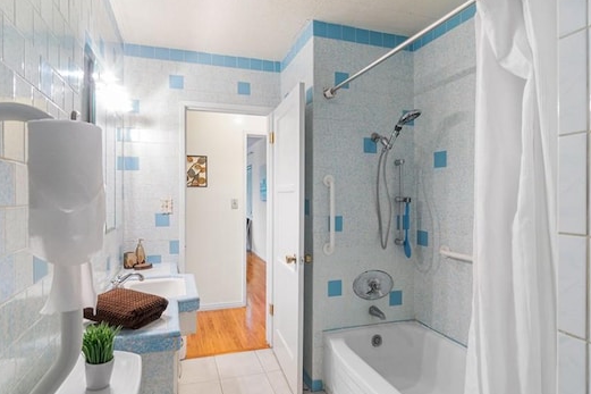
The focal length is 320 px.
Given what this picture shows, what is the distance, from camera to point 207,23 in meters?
2.12

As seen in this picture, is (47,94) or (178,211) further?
(178,211)

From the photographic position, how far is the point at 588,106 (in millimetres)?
516

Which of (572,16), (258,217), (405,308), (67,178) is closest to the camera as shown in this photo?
(67,178)

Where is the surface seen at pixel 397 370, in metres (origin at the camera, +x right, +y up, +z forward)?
(0.65, -1.11, 2.15)

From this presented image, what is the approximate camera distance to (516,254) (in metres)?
0.85

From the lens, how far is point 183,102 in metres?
2.50

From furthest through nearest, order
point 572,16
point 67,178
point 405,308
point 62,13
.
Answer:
1. point 405,308
2. point 62,13
3. point 572,16
4. point 67,178

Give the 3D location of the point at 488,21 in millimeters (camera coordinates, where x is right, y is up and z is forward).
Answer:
(559, 513, 967)

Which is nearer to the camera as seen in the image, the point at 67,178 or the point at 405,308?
the point at 67,178

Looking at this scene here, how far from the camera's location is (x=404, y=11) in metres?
2.05

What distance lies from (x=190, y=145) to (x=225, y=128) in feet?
1.40

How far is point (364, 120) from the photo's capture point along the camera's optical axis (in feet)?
7.26

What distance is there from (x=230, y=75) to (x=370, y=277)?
1894mm

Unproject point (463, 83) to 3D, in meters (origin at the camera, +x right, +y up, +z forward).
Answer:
(0.98, 0.67, 1.94)

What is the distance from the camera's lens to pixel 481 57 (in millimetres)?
996

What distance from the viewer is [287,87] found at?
8.55ft

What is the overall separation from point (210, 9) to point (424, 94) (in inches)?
59.1

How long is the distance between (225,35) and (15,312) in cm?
212

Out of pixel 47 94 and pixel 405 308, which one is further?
pixel 405 308

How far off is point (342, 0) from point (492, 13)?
3.85 feet

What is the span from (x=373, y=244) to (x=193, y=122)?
7.53ft

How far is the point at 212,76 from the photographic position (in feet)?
8.45
